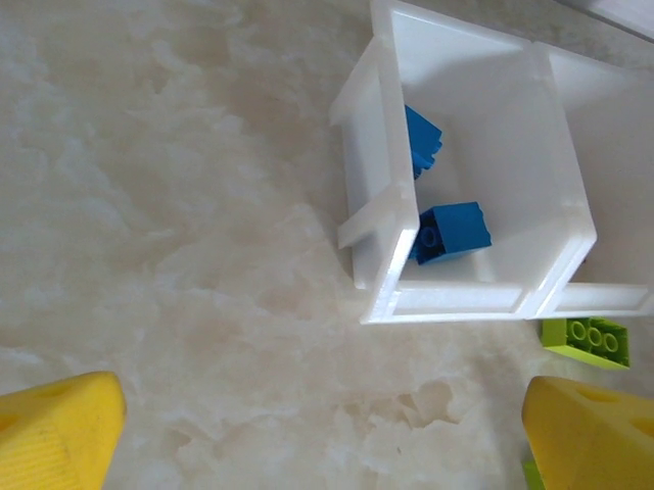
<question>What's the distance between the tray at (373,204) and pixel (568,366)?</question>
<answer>The actual distance between the tray at (373,204) and pixel (568,366) is close to 21.2 centimeters.</answer>
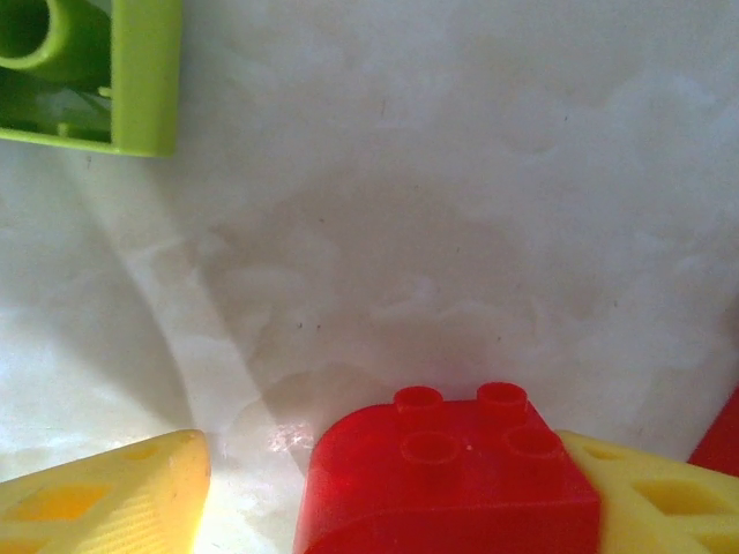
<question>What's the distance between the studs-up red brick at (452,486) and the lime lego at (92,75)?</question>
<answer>The actual distance between the studs-up red brick at (452,486) and the lime lego at (92,75) is close to 8.4 centimeters.</answer>
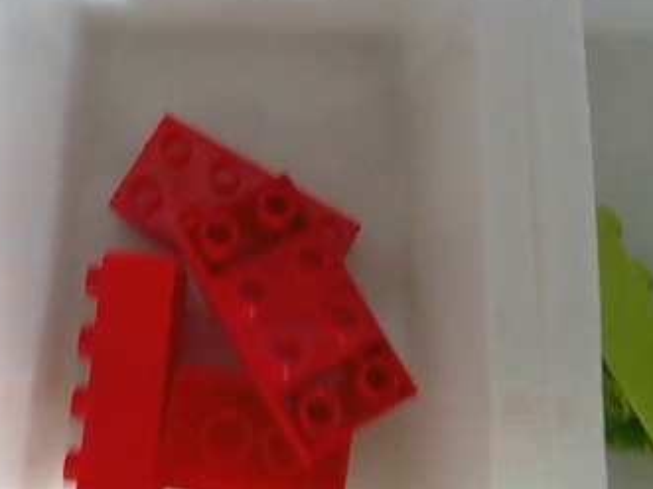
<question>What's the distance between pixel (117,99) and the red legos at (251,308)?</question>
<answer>The actual distance between pixel (117,99) and the red legos at (251,308) is close to 9.4 centimeters.</answer>
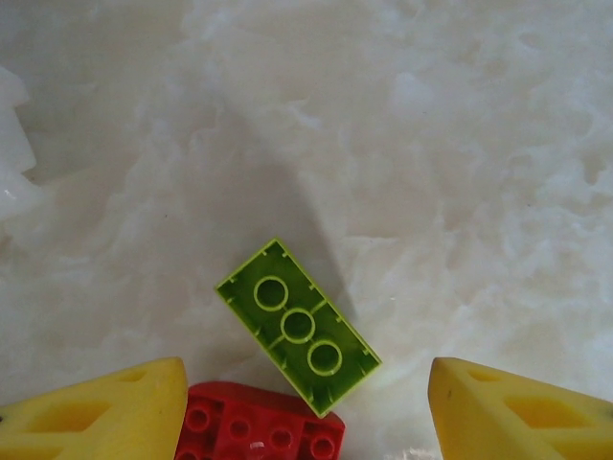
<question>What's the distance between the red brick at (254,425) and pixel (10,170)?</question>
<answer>The actual distance between the red brick at (254,425) and pixel (10,170) is close to 15.3 centimeters.</answer>
